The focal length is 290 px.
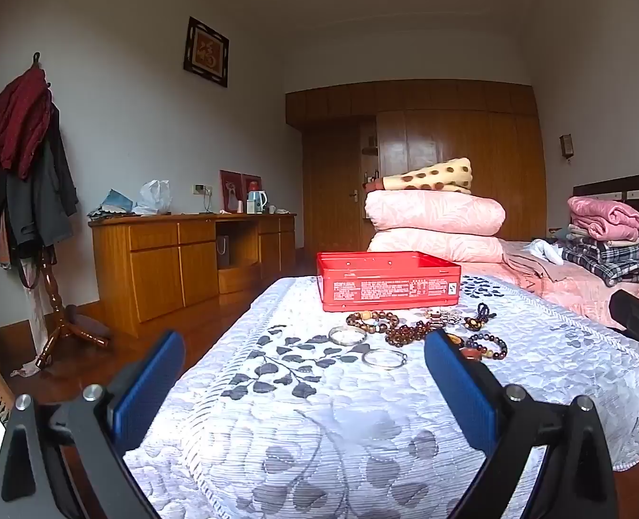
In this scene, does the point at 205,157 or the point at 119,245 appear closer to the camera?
the point at 119,245

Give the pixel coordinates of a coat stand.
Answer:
[49, 287]

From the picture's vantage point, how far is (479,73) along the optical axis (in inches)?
116.55

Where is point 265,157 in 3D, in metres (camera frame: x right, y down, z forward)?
(-0.679, -1.308, 3.536)

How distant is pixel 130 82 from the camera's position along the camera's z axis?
153.9cm

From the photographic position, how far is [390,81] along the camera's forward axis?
3.418 metres

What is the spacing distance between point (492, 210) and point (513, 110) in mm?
3124

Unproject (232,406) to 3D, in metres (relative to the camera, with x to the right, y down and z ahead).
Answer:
(-0.070, 0.121, 0.210)

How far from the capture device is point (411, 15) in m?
2.769

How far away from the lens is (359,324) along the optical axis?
0.382m

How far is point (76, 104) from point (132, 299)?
4.361 ft

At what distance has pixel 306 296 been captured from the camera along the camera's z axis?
21.87 inches

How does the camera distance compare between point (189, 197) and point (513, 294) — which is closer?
point (513, 294)

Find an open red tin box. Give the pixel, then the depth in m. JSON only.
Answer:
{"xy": [388, 281], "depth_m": 0.459}

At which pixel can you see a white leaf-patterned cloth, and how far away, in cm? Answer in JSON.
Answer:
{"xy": [304, 414], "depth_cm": 20.5}

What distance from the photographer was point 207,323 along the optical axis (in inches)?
68.22

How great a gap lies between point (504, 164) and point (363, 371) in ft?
12.848

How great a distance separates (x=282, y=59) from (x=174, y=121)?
265.8 cm

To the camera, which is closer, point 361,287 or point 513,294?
point 361,287

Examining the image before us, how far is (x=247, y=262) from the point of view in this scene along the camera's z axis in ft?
8.561

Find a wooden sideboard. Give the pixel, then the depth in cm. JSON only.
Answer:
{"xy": [190, 257], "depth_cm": 179.6}
